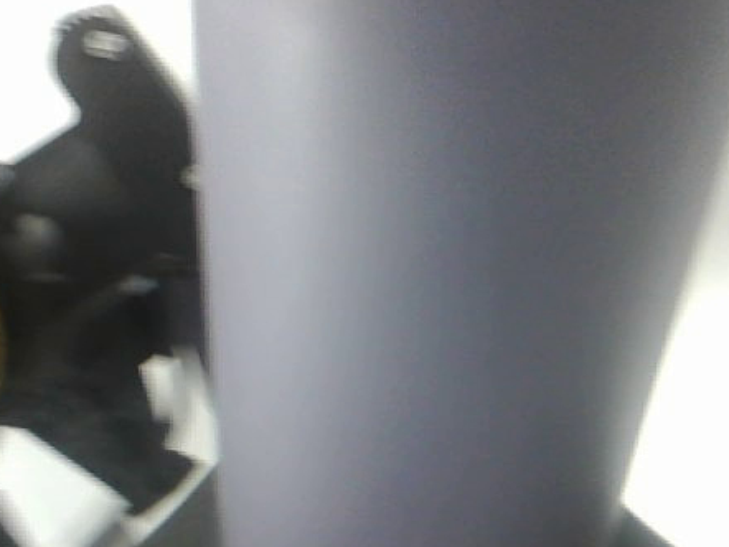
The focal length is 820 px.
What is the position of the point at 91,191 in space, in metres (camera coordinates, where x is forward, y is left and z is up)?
(0.252, 0.083, 0.025)

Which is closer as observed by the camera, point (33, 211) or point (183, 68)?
point (33, 211)

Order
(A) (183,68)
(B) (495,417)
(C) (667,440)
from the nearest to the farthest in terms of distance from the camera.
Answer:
(B) (495,417)
(C) (667,440)
(A) (183,68)

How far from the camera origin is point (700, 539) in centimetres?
18.9

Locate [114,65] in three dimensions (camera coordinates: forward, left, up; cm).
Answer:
(25.7, 7.7, 6.5)

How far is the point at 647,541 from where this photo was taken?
8.3cm

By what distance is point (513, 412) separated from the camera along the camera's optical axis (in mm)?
62

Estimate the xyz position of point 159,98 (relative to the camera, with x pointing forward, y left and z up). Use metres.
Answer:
(0.262, 0.065, 0.056)

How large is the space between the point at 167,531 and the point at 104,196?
0.612 feet

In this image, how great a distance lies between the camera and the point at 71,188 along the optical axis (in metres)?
0.25

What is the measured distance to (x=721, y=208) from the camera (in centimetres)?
16.9

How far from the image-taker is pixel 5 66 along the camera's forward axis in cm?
39.7

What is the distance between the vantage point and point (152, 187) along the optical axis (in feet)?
0.86

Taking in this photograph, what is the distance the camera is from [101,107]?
256 millimetres

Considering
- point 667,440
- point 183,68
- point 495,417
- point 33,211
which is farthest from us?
point 183,68

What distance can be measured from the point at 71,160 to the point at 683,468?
19.1 cm

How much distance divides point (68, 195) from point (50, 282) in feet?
0.09

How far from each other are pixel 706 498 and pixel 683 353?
0.110 ft

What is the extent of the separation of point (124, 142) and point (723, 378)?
0.600 ft

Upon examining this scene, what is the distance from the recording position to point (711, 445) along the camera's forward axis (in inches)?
7.15

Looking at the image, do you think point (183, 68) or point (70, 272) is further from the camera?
point (183, 68)

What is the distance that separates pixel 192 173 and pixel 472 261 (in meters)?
0.23
